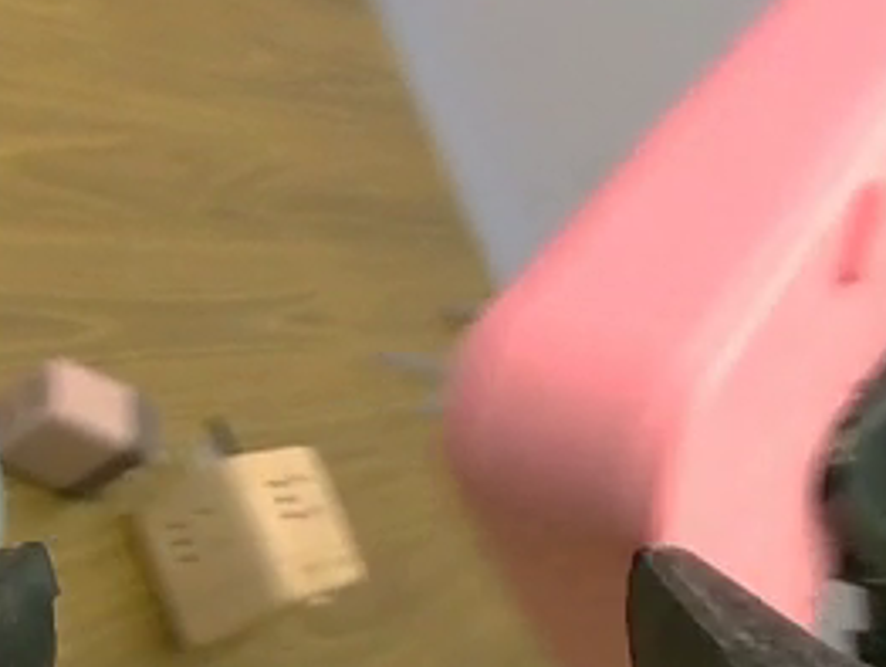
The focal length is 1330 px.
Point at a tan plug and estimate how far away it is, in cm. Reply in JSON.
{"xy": [248, 546], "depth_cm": 46.9}
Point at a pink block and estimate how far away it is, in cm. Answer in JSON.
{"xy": [738, 340], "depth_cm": 15.5}
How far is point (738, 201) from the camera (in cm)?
16.7
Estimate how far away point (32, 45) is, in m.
0.58
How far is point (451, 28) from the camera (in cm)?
94.6
